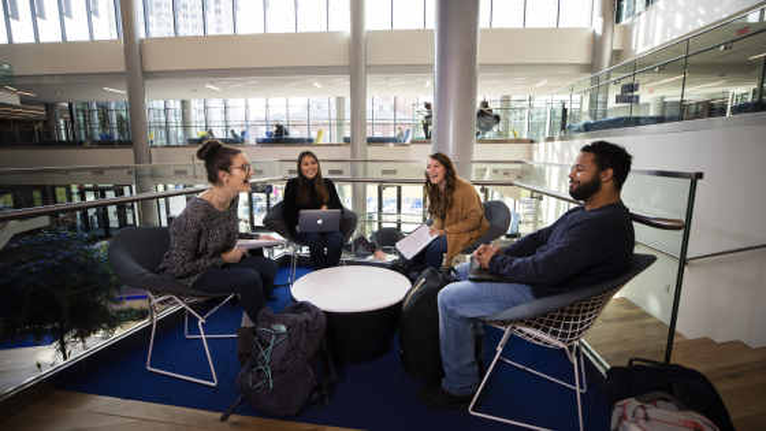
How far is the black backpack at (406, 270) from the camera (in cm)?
281.8
